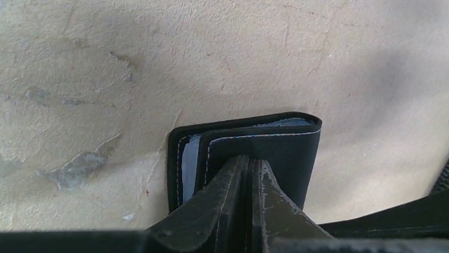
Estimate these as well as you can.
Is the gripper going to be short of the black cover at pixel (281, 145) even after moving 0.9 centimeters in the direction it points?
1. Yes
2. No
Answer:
1. Yes
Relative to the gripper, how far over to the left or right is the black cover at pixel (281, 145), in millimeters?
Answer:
Right: 15 millimeters
